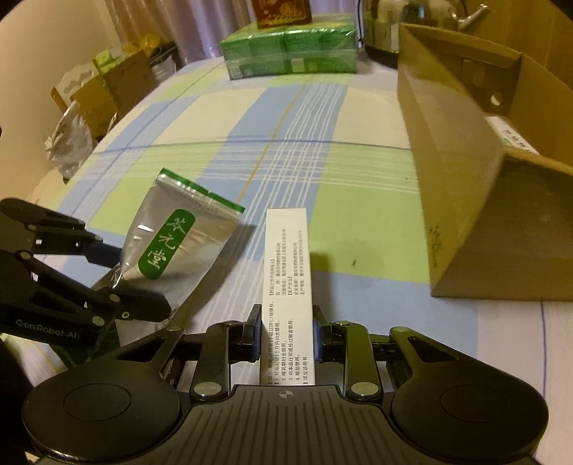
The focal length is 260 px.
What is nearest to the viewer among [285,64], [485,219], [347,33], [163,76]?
[485,219]

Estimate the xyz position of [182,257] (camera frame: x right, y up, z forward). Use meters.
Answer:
(-0.075, -0.007, 0.185)

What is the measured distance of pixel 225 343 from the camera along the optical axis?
0.271 ft

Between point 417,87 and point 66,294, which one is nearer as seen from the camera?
point 66,294

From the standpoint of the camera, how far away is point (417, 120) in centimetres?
23.1

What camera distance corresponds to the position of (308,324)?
12.1 centimetres

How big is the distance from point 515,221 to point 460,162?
4.6 centimetres

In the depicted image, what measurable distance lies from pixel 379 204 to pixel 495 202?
14.4 cm

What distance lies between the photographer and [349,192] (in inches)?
9.89

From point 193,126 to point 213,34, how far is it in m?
1.321

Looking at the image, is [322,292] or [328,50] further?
[328,50]

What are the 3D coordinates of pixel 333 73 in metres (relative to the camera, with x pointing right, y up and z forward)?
(0.091, 0.337, 0.432)

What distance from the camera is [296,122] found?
0.340m

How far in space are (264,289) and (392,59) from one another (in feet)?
1.740

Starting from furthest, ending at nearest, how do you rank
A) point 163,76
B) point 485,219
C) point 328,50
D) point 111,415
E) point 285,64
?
point 163,76 > point 285,64 > point 328,50 > point 485,219 > point 111,415

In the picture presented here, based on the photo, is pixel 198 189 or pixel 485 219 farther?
pixel 198 189

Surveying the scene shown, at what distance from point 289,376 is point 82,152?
1310 millimetres

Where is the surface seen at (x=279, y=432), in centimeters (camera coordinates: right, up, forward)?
(-0.1, -3.6, 4.4)

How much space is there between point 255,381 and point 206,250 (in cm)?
10.2

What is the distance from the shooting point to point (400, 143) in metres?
0.285

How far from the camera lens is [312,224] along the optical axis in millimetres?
236

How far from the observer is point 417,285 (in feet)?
0.615

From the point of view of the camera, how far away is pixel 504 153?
0.075 metres
